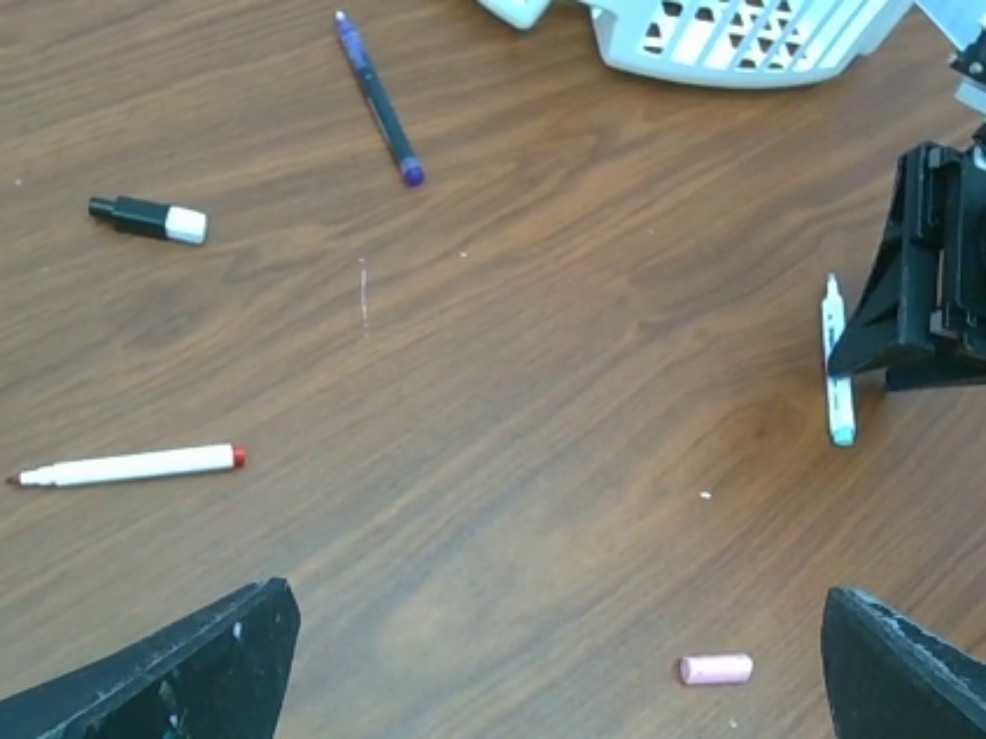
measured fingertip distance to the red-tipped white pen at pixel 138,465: 11 inches
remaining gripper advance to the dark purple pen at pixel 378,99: 15 inches
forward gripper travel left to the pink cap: 5 inches
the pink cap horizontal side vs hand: right
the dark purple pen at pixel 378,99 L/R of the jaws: left
